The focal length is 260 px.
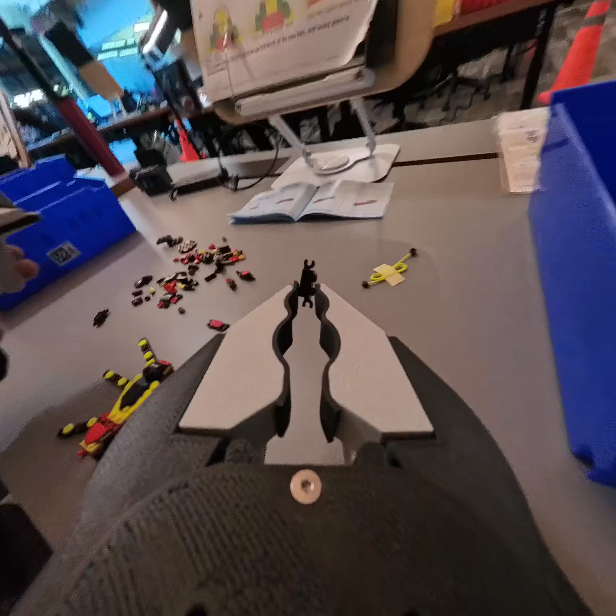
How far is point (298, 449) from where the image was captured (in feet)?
0.589

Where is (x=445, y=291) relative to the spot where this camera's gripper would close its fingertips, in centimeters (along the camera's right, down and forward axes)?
(12.8, -0.1, 8.7)

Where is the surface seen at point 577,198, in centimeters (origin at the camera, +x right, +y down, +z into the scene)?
(16.1, -6.5, 15.4)

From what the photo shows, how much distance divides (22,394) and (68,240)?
1.016ft

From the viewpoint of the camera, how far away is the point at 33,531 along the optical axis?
0.190 meters

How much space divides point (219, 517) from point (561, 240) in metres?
0.248

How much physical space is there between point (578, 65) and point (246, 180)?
290.9 cm

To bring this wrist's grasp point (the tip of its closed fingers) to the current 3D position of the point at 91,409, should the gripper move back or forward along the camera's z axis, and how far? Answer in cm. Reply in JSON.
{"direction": "forward", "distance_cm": 9.7}

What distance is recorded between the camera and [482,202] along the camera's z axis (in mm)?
316

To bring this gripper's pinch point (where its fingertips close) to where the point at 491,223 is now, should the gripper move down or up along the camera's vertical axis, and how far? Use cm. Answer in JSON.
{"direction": "up", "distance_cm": 7.9}

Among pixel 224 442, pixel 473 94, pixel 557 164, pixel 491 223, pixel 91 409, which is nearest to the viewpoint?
pixel 224 442

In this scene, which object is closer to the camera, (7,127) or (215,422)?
(215,422)

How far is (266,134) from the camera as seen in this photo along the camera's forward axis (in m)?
2.271

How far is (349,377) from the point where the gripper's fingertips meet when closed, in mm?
83

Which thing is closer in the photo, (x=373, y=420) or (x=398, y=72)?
(x=373, y=420)

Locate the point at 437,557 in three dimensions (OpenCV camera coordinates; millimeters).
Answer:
(21, 40, 42)

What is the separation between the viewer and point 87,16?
4.745 m

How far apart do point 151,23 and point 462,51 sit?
186.3cm

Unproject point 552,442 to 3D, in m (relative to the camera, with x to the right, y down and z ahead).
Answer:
(0.140, 0.077, 0.148)

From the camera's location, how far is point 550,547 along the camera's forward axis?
123 mm

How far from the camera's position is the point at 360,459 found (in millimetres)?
57

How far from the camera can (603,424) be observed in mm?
112

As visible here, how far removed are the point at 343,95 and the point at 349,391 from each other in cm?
40.9

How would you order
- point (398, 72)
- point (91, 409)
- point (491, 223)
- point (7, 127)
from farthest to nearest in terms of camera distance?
1. point (7, 127)
2. point (398, 72)
3. point (491, 223)
4. point (91, 409)

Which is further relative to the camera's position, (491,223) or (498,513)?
(491,223)

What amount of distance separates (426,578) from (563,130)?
10.89 inches

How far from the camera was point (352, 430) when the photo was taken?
0.070 m
